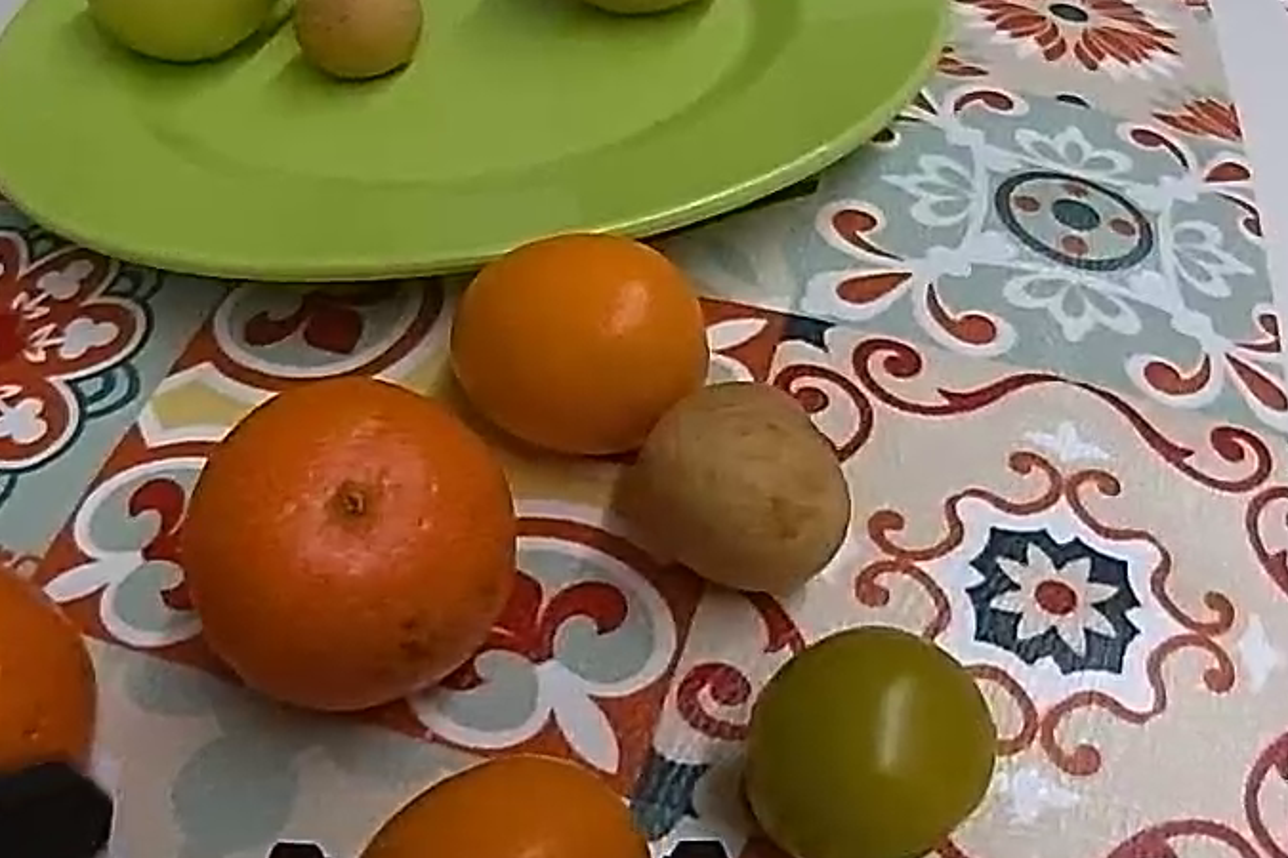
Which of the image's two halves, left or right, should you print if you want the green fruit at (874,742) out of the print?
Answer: left
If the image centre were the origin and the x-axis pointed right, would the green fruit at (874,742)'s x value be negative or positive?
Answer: positive
